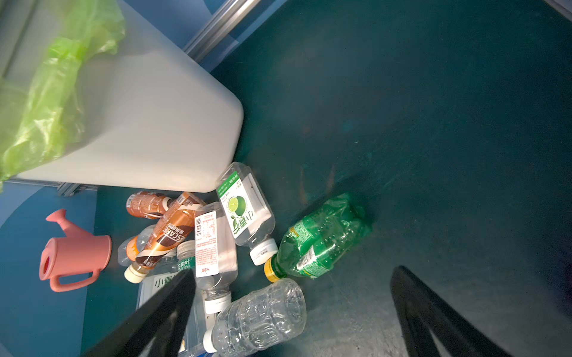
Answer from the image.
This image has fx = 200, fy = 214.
To be in line with the green bottle @ (322, 238), the fingertips should slide 2 inches right.
The distance between the lens and the green bottle @ (322, 238) is 9 inches.
